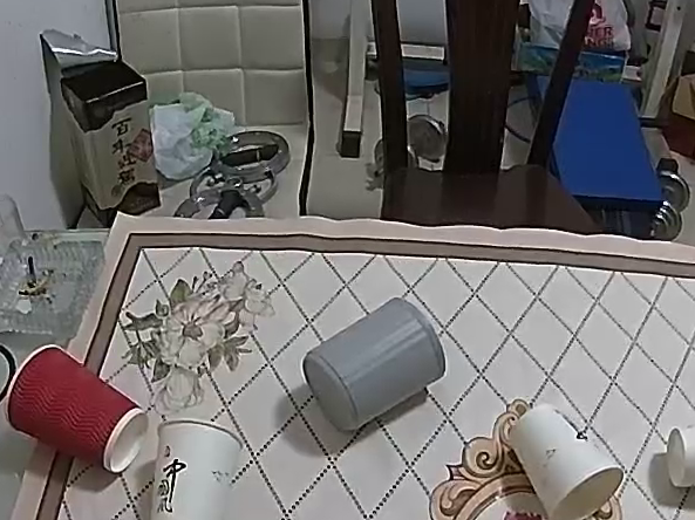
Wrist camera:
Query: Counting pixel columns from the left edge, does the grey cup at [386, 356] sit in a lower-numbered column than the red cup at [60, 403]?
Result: no
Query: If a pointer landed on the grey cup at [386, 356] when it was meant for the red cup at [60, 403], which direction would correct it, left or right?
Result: left
